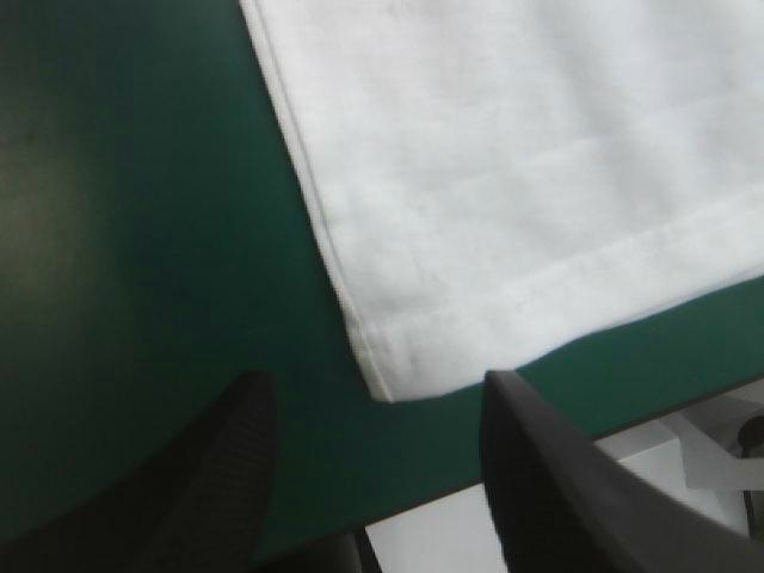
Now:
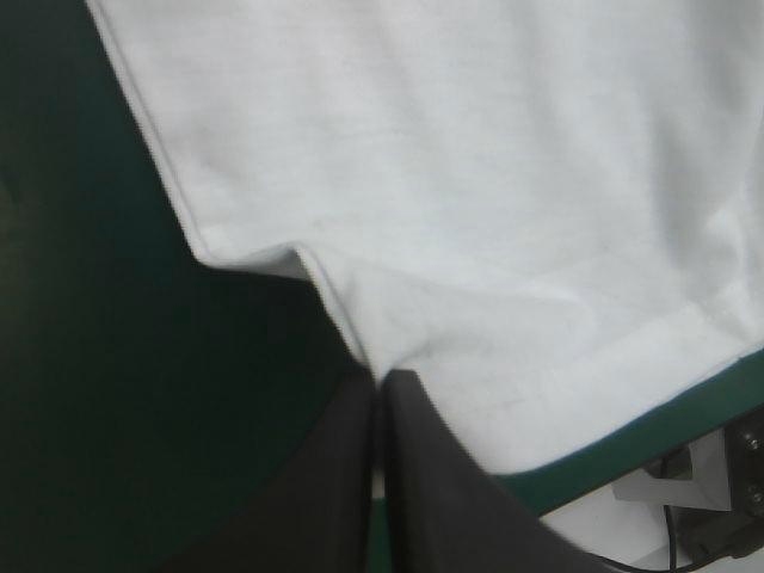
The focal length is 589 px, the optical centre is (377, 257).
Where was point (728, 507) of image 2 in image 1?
out of view
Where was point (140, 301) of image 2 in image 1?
[177, 82]
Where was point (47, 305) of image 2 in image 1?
[72, 72]
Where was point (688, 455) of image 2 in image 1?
out of view
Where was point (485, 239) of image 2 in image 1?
[585, 52]
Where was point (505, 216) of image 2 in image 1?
[611, 28]
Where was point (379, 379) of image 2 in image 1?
on the gripper
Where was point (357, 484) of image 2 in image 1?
on the gripper
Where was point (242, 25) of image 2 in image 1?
out of view
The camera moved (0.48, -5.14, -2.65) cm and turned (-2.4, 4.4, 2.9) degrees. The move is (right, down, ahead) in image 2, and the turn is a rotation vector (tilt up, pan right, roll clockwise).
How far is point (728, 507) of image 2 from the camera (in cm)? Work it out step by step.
Match in image 1: out of view, so can't triangulate
Depth ≈ 34.3 cm
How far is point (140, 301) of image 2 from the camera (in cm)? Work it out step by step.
Match in image 1: (177, 82)
Lens distortion: small
With the camera's turn undone = (177, 82) rotated by (2.4, -4.4, -2.9) degrees = (112, 61)
Shift in y = 61 − 301 = -240 px
Pixels from centre = 61 − 257 = -196 px
Depth = (focal length × move down − pixels from centre × move ahead) ÷ shift = (589 × (-5.14) − (-196) × (-2.65)) ÷ (-240) = (-3027.46 − 519.4) ÷ (-240) = -3546.86 ÷ (-240) = 14.8 cm
